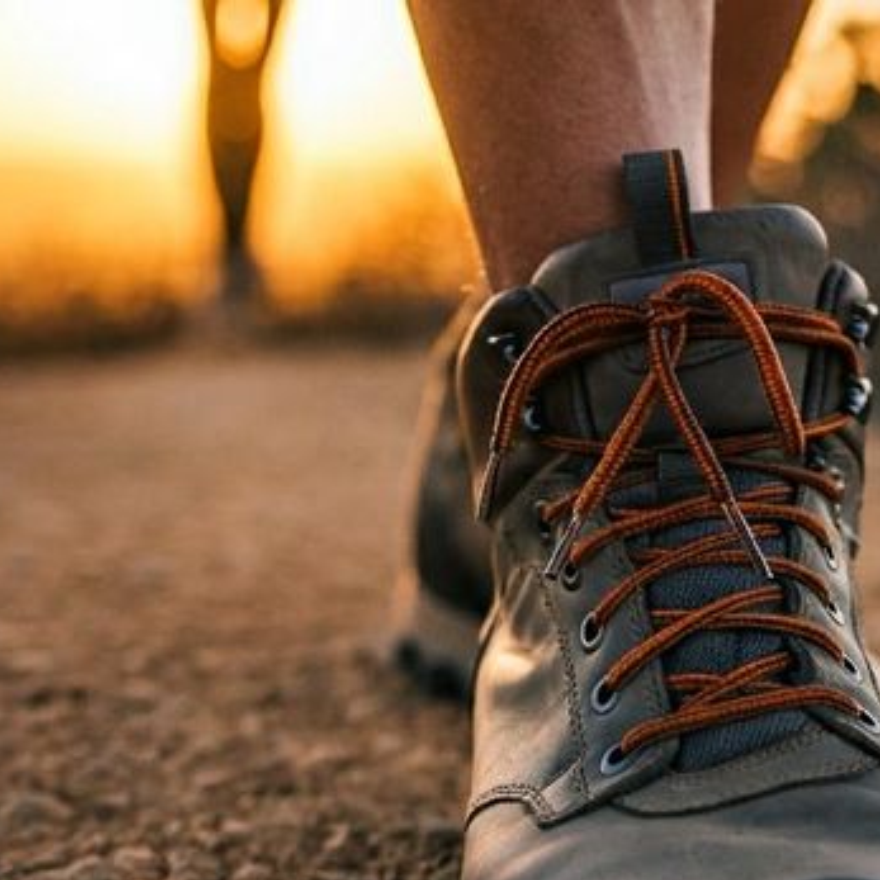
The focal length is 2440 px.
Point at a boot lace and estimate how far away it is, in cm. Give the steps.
Location: (718, 500)
Edge pixels: (647, 297), (744, 718)
Apparent span = √((744 − 647)² + (718 − 297)²) = 432 px
Real span ≈ 9.8 cm
Depth = focal length × real span ÷ apparent span = 2440 × 9.8 ÷ 432 = 55.4 cm
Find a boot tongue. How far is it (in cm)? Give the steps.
Location: (658, 259)
Edge pixels: (551, 419), (792, 206)
Apparent span = √((792 − 551)² + (419 − 206)²) = 322 px
Real span ≈ 7.4 cm
Depth = focal length × real span ÷ apparent span = 2440 × 7.4 ÷ 322 = 56.1 cm
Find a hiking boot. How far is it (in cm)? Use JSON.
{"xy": [462, 556], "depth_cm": 72.7}
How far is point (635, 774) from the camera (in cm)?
52.6
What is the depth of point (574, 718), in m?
0.548
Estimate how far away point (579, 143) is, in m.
0.566
